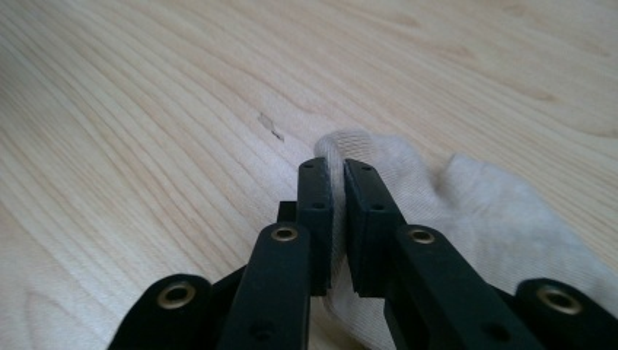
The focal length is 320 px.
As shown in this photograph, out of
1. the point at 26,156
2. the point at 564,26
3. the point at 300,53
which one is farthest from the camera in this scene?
the point at 564,26

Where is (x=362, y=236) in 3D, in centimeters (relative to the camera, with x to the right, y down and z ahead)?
(1.3, 1.5, 7.6)

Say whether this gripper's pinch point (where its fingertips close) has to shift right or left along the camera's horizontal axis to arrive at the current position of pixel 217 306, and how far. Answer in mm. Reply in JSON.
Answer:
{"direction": "left", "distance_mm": 27}

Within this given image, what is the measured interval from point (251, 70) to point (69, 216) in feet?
0.340

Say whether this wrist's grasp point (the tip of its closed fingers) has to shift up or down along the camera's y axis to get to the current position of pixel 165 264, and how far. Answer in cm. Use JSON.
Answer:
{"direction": "down", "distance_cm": 2.7}

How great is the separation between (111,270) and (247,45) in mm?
126

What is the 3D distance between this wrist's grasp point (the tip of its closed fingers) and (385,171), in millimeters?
21

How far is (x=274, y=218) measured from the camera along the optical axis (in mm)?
126

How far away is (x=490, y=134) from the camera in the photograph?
0.499 ft

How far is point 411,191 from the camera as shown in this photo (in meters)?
0.114

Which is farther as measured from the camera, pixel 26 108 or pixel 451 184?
pixel 26 108

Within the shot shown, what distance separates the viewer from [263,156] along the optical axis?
0.460ft

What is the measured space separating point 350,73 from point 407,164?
0.234 ft

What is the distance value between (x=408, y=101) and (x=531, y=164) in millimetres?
63

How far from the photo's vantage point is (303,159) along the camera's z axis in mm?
140

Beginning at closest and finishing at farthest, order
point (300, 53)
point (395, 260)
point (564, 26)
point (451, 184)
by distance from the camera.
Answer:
point (395, 260)
point (451, 184)
point (300, 53)
point (564, 26)

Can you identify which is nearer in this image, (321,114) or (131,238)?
(131,238)

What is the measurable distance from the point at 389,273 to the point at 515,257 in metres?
0.051

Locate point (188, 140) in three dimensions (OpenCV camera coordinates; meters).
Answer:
(-0.054, -0.015, 0.142)

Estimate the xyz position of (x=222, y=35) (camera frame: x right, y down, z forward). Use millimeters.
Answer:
(-48, -77, 176)

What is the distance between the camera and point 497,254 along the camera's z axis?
0.099 metres

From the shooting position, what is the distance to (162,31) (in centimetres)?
17.6

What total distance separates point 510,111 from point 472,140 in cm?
3.1

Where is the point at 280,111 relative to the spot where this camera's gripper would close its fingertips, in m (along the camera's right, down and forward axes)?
(-0.022, -0.037, 0.040)

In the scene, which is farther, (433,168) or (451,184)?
(433,168)

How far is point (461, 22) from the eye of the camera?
19.2 cm

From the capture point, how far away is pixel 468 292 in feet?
0.176
